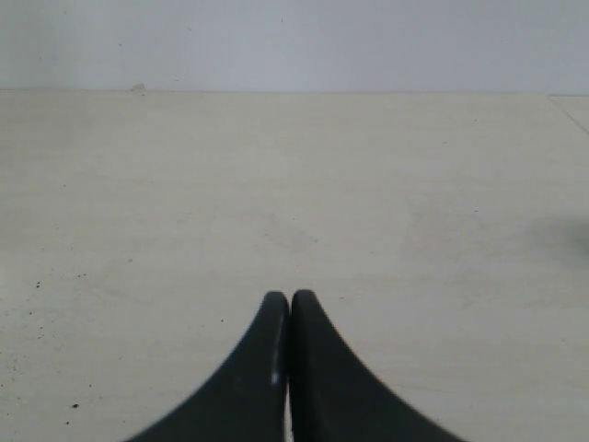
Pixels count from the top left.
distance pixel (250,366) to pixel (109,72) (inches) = 26.4
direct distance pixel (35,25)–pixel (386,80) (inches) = 19.3
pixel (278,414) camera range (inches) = 2.6
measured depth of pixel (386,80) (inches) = 25.8
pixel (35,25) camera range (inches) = 24.5
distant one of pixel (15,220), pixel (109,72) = pixel (109,72)
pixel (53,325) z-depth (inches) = 12.8
